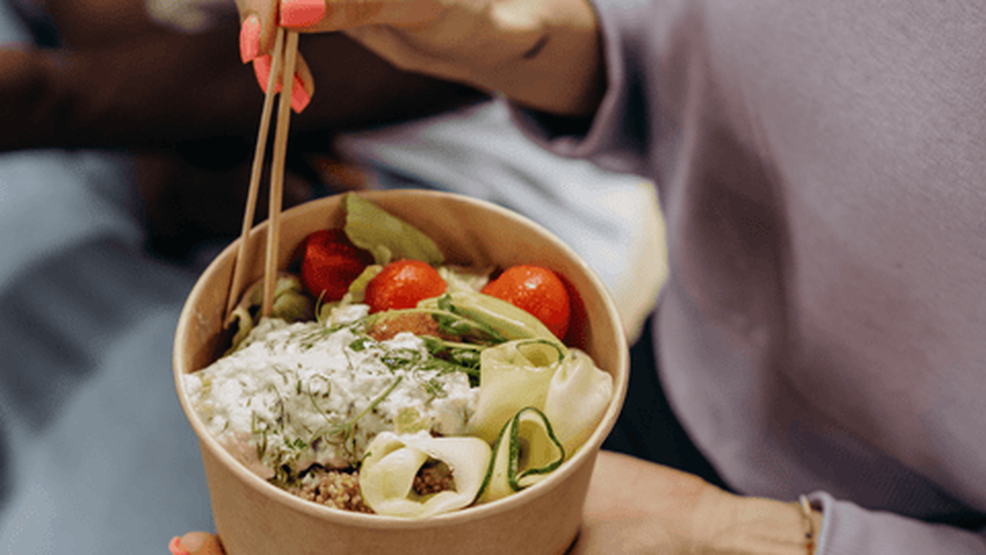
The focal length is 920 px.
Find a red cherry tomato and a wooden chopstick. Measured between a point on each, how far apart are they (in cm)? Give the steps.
Red cherry tomato: pixel (535, 294), depth ≈ 32.7 cm
Wooden chopstick: pixel (274, 173), depth ≈ 30.3 cm
Gap across the image ≈ 9.6 cm
Depth gap = 32.7 - 30.3 = 2.4 cm
Distance = √(gap across the image² + depth gap²) = √(9.6² + 2.4²) = 9.9 cm
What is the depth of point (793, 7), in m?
0.389
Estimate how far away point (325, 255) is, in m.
0.339
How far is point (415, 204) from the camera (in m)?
0.356
